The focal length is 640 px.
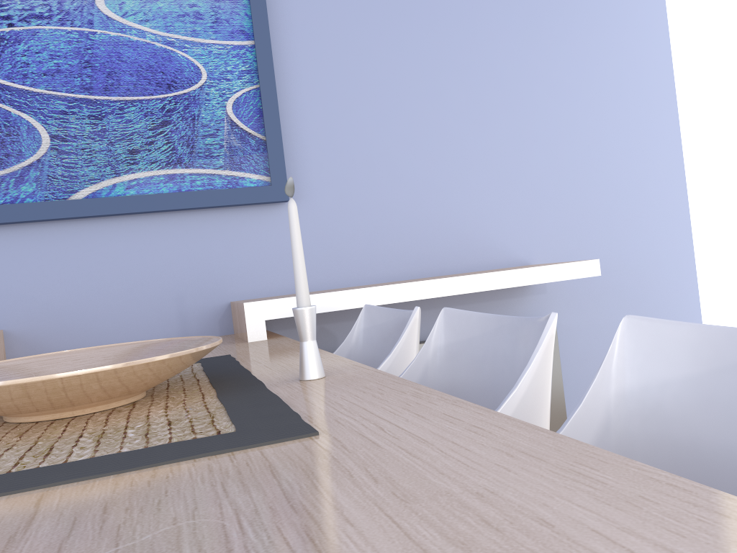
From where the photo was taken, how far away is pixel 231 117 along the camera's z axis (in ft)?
7.71

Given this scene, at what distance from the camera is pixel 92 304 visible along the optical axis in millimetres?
2257

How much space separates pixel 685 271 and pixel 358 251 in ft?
5.29

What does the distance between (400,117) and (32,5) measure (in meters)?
1.38

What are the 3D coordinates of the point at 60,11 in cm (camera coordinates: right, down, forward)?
(-106, -91, 219)

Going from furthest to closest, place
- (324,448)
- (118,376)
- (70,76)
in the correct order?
(70,76)
(118,376)
(324,448)

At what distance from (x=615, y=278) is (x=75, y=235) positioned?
2260 millimetres

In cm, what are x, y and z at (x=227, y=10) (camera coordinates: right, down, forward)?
(-52, -98, 236)

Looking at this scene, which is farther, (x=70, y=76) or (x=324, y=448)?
(x=70, y=76)

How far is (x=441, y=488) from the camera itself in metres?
0.48

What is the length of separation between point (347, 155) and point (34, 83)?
1130 mm

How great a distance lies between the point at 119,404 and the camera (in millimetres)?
1013

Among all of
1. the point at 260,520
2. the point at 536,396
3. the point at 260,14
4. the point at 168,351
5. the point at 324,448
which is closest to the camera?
the point at 260,520

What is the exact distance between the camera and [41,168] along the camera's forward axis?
2.16 m

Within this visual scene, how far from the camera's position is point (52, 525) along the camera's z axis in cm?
50

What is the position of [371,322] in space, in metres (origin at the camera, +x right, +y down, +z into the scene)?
(0.01, 0.14, 1.94)

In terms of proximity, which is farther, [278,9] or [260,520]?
[278,9]

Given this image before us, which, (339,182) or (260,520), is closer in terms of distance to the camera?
(260,520)

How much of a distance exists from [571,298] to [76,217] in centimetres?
203

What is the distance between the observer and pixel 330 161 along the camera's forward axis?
8.30ft

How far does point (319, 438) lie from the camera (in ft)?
2.22

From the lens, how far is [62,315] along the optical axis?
223 cm

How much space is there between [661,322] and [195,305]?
6.08ft
